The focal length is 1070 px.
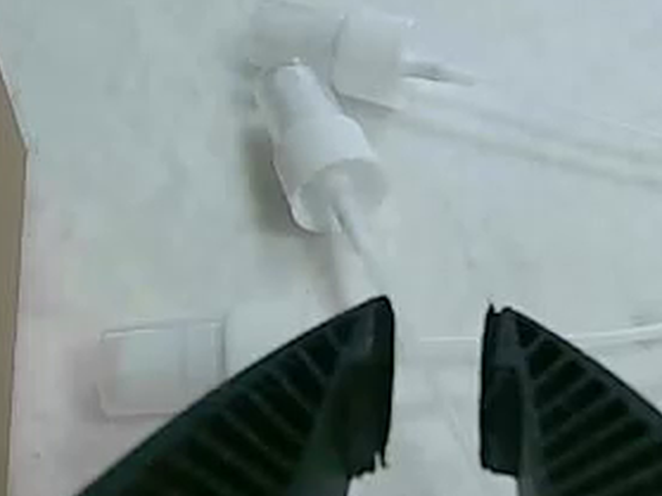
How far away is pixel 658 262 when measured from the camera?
242mm

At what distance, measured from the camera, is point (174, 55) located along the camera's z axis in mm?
284

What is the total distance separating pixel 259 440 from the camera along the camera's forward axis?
0.11 meters

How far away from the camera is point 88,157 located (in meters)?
0.26

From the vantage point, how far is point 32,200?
0.843ft

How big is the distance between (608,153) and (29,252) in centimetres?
13.8

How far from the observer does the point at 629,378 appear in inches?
8.85

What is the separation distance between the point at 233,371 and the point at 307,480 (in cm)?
12.2

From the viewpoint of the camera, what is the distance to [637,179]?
0.26 meters

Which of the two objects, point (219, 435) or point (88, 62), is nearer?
point (219, 435)

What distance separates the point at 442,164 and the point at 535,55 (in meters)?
0.05

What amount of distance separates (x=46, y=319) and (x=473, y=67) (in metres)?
0.12

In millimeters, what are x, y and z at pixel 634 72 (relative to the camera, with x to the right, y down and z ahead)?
(81, -47, 278)

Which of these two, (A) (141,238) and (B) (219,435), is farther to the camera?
(A) (141,238)

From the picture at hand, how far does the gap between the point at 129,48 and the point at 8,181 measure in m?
0.06

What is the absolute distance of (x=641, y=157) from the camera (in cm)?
26.0

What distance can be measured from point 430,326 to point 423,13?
101mm

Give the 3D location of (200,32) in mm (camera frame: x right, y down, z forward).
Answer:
(-35, -58, 289)

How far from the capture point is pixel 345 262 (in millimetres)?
245

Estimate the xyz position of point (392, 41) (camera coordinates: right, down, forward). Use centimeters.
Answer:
(1.5, -5.1, 26.2)
